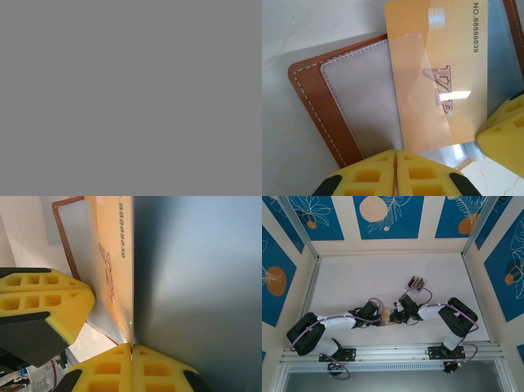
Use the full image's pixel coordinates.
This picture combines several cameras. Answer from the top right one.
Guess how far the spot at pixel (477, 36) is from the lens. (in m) Roughly 0.083 m.
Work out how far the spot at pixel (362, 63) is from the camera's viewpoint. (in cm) Roughly 8.9 cm.
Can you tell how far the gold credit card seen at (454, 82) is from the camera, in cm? Roughly 8.9 cm.
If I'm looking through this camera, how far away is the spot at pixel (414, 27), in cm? Roughly 8.1 cm.
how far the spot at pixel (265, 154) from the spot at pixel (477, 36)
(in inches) Roughly 4.8 in.
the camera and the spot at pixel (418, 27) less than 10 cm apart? Yep.
